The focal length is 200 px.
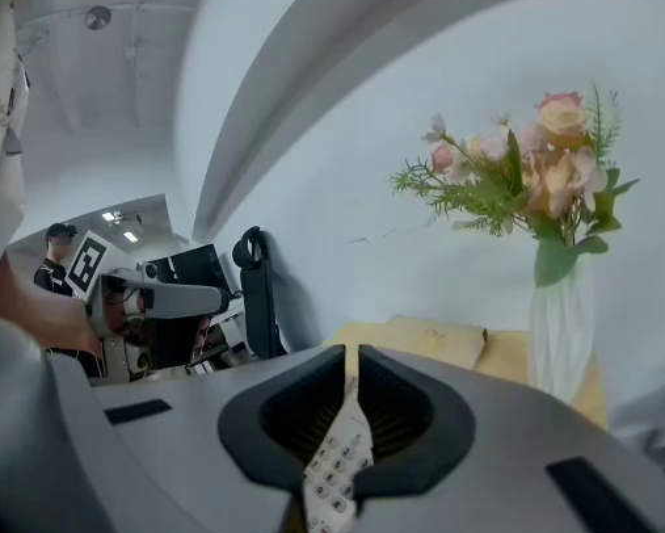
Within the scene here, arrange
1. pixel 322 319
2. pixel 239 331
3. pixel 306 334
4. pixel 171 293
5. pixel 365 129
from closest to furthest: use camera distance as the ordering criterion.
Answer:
1. pixel 171 293
2. pixel 365 129
3. pixel 322 319
4. pixel 306 334
5. pixel 239 331

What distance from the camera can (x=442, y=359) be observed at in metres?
0.281

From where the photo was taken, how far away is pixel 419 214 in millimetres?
365

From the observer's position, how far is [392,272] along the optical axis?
464 mm

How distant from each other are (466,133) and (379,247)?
0.993 feet

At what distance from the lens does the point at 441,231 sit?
34.4cm

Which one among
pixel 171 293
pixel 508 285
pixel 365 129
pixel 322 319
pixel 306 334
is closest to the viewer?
pixel 171 293

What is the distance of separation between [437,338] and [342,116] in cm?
53.4

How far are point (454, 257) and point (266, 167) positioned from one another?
2.386 feet

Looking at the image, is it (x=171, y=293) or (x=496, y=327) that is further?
(x=496, y=327)

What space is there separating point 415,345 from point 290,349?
1.036 metres

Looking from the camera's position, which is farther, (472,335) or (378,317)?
(378,317)

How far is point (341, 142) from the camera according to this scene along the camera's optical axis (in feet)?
1.425

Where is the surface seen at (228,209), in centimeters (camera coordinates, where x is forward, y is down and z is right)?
(120.8, -36.3, -68.5)

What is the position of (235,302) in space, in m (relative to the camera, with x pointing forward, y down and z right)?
(1.532, 0.294, -0.780)

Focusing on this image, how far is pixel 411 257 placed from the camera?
1.355ft

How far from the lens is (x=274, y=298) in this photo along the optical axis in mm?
1085

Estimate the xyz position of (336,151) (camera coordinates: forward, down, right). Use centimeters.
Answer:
(45.6, -29.1, 0.6)

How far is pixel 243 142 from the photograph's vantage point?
699mm

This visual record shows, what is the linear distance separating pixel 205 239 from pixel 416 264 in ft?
8.305

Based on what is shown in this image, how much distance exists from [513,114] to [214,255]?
6.121 ft

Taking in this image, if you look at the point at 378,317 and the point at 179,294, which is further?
the point at 378,317

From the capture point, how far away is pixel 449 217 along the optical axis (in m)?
0.323
